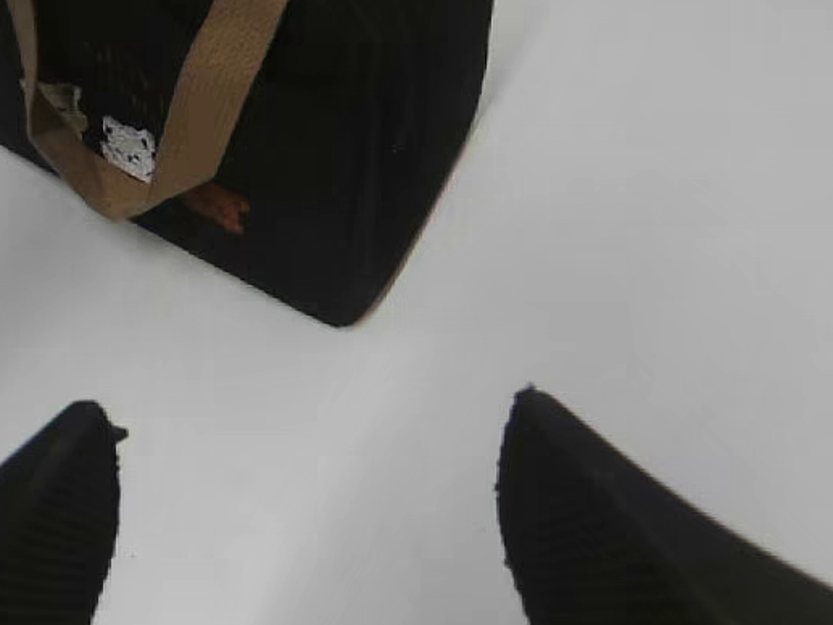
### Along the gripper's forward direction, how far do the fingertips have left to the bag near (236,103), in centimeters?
21.1 cm.

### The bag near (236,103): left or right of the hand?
Left.

